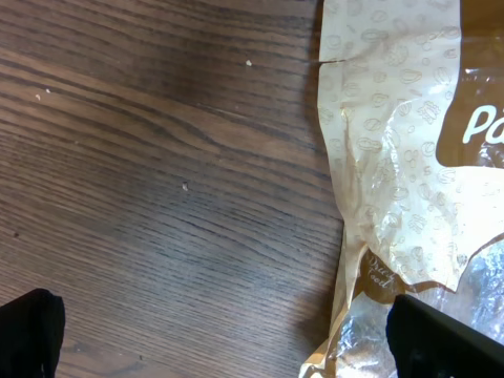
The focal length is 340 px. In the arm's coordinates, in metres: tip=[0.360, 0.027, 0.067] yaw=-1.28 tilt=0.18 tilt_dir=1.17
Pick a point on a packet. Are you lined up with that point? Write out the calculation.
Packet: at (438, 75)
Going straight down, the gripper lands at: (240, 207)
Gap right in the picture: about 0.066 m
Gap up in the picture: about 0.063 m
Picture right, in the arm's axes = (cos(yaw), sin(yaw)) = (cos(-1.28), sin(-1.28)) = (0.287, -0.958)
Picture up, in the arm's axes = (-sin(yaw), cos(yaw)) = (0.958, 0.287)
Move = gap right * picture right + gap up * picture up = 0.066 * (0.287, -0.958) + 0.063 * (0.958, 0.287) = (0.079, -0.045) m
Goal = tip + move = (0.360, 0.027) + (0.079, -0.045) = (0.439, -0.018) m
Length of the move = sqrt(0.079^2 + (-0.045)^2) = 0.091 m
Lined up (within 0.02 m)? 0.091 >= 0.02, so no
